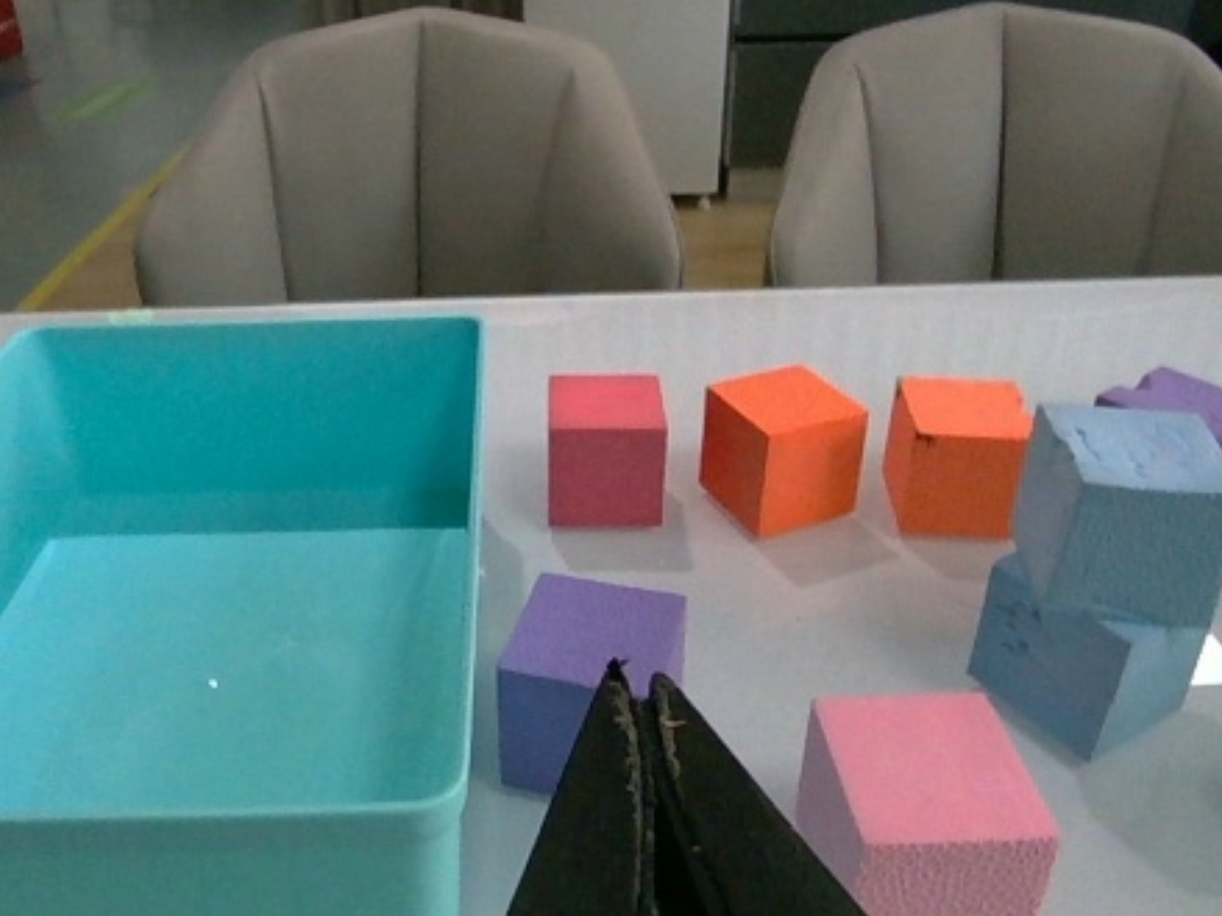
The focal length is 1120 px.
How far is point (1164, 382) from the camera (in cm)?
56.9
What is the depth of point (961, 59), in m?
1.05
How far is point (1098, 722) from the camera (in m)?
0.42
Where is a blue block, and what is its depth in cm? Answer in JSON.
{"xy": [1134, 502], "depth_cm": 38.1}
